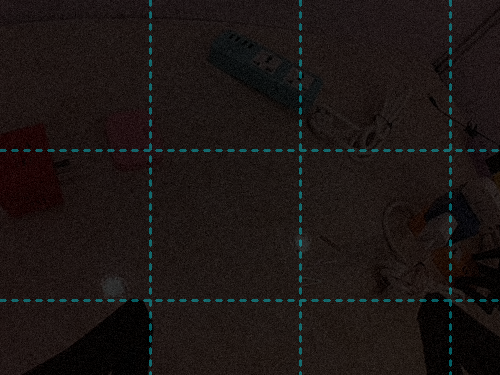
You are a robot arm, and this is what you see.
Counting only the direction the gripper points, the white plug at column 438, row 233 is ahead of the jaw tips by 0.222 metres.
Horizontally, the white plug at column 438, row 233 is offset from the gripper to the right.
